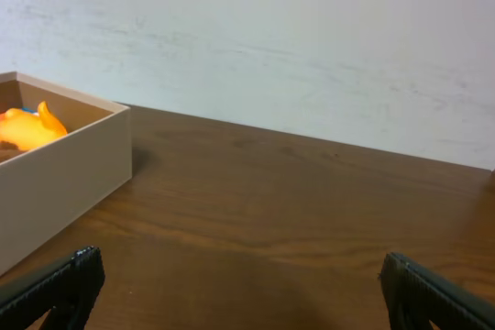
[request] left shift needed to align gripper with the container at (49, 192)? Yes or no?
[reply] Yes.
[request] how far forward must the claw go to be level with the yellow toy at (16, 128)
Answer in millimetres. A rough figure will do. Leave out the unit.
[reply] 249
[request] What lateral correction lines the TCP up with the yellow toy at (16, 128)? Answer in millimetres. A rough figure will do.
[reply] left: 255
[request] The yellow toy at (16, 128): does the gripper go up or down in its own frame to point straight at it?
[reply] down
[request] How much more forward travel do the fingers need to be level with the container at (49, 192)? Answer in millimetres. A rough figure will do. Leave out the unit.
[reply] 173
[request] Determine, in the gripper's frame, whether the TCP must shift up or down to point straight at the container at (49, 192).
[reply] down
